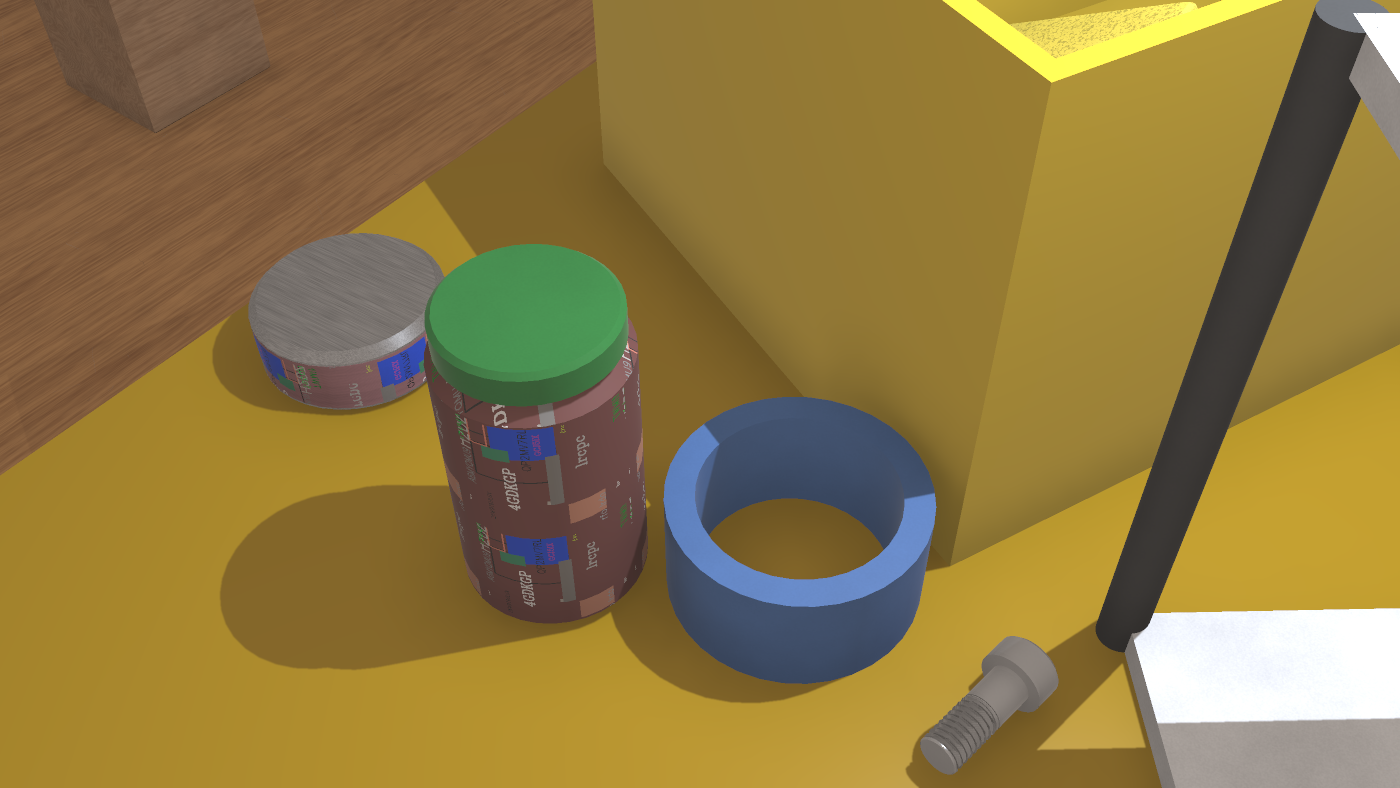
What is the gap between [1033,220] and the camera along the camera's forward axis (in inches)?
16.31

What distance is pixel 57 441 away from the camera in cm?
58.3

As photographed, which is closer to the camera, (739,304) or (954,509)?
(954,509)

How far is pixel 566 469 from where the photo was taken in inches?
17.74

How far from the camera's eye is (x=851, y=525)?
21.64 inches

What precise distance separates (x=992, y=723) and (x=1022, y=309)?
0.467ft

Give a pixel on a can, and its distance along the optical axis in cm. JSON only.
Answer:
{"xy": [345, 320], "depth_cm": 58.3}

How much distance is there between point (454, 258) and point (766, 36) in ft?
0.72

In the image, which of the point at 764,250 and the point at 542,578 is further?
the point at 764,250

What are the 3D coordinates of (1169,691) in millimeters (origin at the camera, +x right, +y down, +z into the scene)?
(165, 104, 482)

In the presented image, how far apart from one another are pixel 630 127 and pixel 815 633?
0.29m

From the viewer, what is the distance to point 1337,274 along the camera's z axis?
1.780 feet

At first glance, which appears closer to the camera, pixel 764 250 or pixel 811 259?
pixel 811 259

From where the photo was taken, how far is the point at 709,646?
1.653ft

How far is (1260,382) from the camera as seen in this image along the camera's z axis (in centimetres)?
57.1

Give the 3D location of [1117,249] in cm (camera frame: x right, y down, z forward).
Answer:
(13.6, -4.7, 44.9)

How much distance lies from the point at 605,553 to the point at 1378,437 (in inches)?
13.20

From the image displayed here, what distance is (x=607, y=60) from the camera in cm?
66.0
